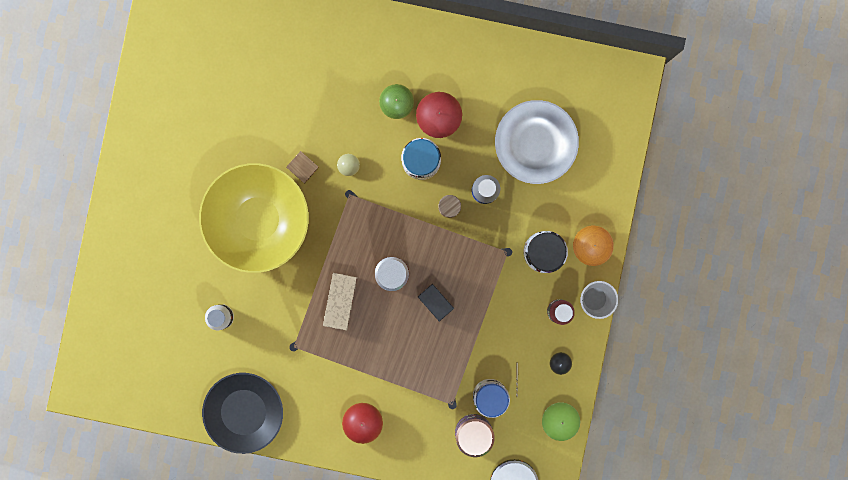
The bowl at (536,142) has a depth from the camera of 3.7 meters.
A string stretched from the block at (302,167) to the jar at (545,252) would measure 0.5 meters.
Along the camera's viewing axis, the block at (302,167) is 3.7 meters out.
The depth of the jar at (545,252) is 3.6 meters.
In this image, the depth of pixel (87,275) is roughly 3.7 meters.
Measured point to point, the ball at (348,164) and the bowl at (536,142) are 0.3 meters apart.
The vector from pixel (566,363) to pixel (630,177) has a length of 0.3 meters.
